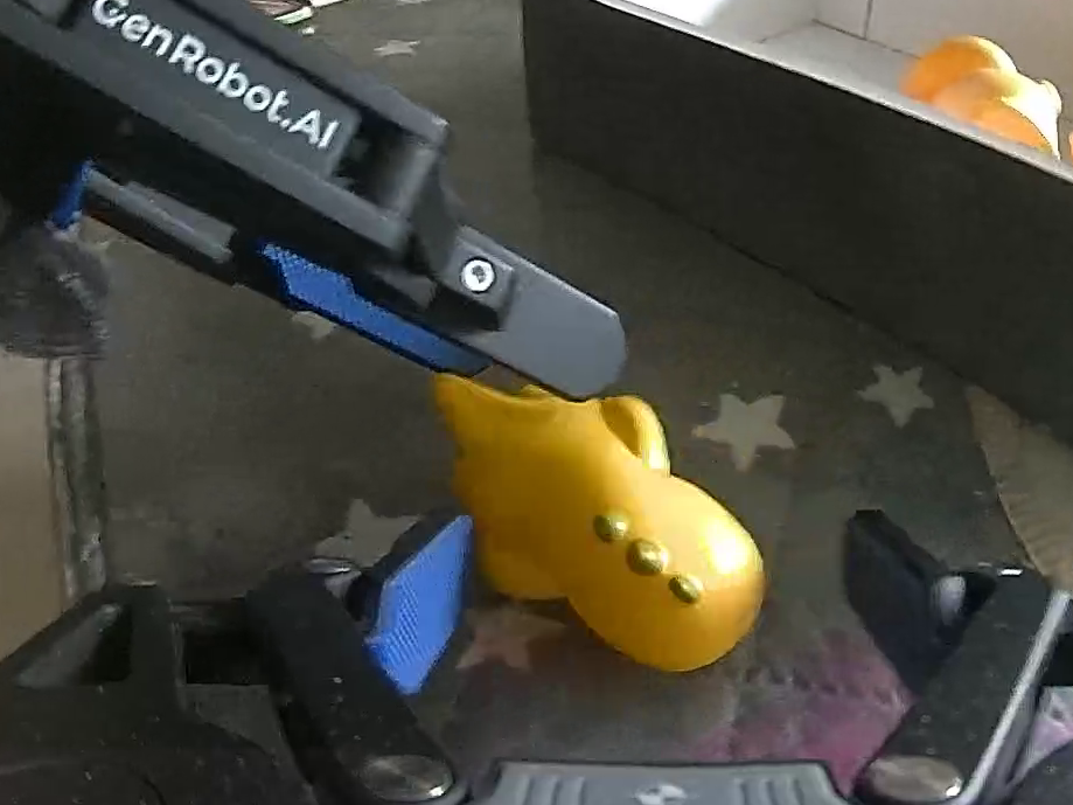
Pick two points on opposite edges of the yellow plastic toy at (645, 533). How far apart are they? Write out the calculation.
Physical span ≈ 5.9 cm
Edge pixels: (456, 439), (762, 591)
Apparent span = √((762 − 456)² + (591 − 439)²) = 342 px
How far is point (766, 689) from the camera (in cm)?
15.6
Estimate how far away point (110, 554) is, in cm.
17.4
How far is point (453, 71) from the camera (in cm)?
39.6
